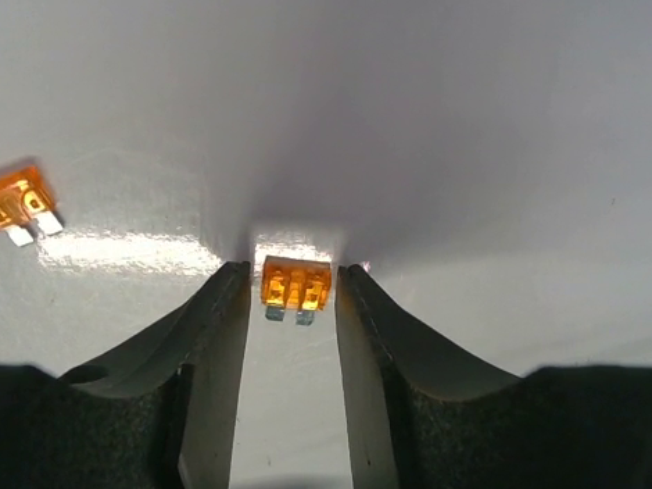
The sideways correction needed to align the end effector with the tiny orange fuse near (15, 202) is 6.7 cm left.
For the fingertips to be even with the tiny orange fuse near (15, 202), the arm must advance 0.8 cm.
